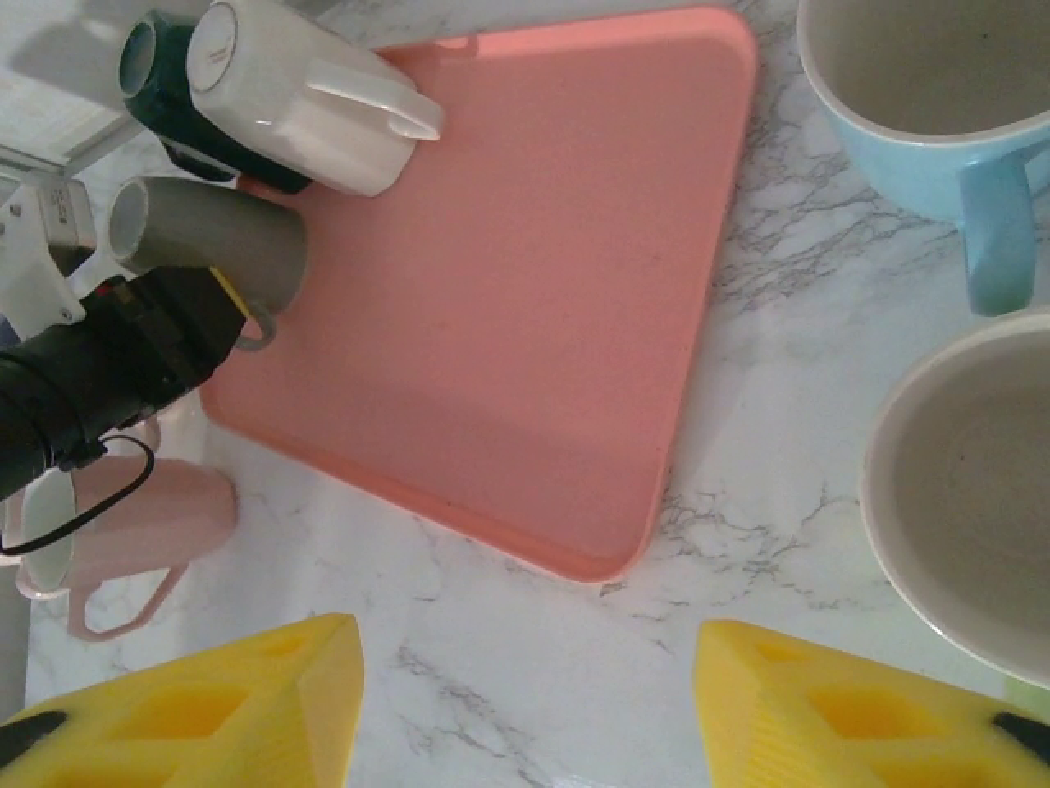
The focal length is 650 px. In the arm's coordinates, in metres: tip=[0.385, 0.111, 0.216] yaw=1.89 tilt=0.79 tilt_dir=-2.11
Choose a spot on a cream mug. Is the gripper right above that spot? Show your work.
Cream mug: at (968, 494)
Where the gripper would land: (808, 546)
Offset right in the picture ≈ 0.055 m
Offset up in the picture ≈ 0.021 m
Picture right, in the arm's axes = (cos(yaw), sin(yaw)) = (cos(1.89), sin(1.89)) = (-0.314, 0.949)
Picture up, in the arm's axes = (-sin(yaw), cos(yaw)) = (-0.949, -0.314)
Move = offset right × picture right + offset up × picture up = 0.055 × (-0.314, 0.949) + 0.021 × (-0.949, -0.314) = (-0.037, 0.046) m
New position = tip + move = (0.385, 0.111) + (-0.037, 0.046) = (0.348, 0.157) m
Length of the move = √((-0.037)² + 0.046²) = 0.059 m
Lined up (within 0.02 m)? 0.059 ≥ 0.02, so no
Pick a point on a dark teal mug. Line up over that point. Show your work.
Dark teal mug: at (156, 74)
Where the gripper would land: (808, 546)
Offset right in the picture ≈ -0.302 m
Offset up in the picture ≈ 0.253 m
Picture right, in the arm's axes = (cos(yaw), sin(yaw)) = (cos(1.89), sin(1.89)) = (-0.314, 0.949)
Picture up, in the arm's axes = (-sin(yaw), cos(yaw)) = (-0.949, -0.314)
Move = offset right × picture right + offset up × picture up = -0.302 × (-0.314, 0.949) + 0.253 × (-0.949, -0.314) = (-0.145, -0.366) m
New position = tip + move = (0.385, 0.111) + (-0.145, -0.366) = (0.240, -0.255) m
Length of the move = √((-0.145)² + (-0.366)²) = 0.394 m
Lined up to begin with (within 0.02 m)? 0.394 ≥ 0.02, so no
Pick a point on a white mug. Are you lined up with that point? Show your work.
White mug: at (304, 91)
Where the gripper would land: (808, 546)
Offset right in the picture ≈ -0.213 m
Offset up in the picture ≈ 0.226 m
Picture right, in the arm's axes = (cos(yaw), sin(yaw)) = (cos(1.89), sin(1.89)) = (-0.314, 0.949)
Picture up, in the arm's axes = (-sin(yaw), cos(yaw)) = (-0.949, -0.314)
Move = offset right × picture right + offset up × picture up = -0.213 × (-0.314, 0.949) + 0.226 × (-0.949, -0.314) = (-0.148, -0.273) m
New position = tip + move = (0.385, 0.111) + (-0.148, -0.273) = (0.237, -0.162) m
Length of the move = √((-0.148)² + (-0.273)²) = 0.311 m
Lined up (within 0.02 m)? 0.311 ≥ 0.02, so no
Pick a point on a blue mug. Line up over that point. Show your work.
Blue mug: at (919, 84)
Where the gripper would land: (808, 546)
Offset right in the picture ≈ 0.052 m
Offset up in the picture ≈ 0.176 m
Picture right, in the arm's axes = (cos(yaw), sin(yaw)) = (cos(1.89), sin(1.89)) = (-0.314, 0.949)
Picture up, in the arm's axes = (-sin(yaw), cos(yaw)) = (-0.949, -0.314)
Move = offset right × picture right + offset up × picture up = 0.052 × (-0.314, 0.949) + 0.176 × (-0.949, -0.314) = (-0.183, -0.006) m
New position = tip + move = (0.385, 0.111) + (-0.183, -0.006) = (0.202, 0.105) m
Length of the move = √((-0.183)² + (-0.006)²) = 0.183 m
Lined up to begin with (within 0.02 m)? 0.183 ≥ 0.02, so no
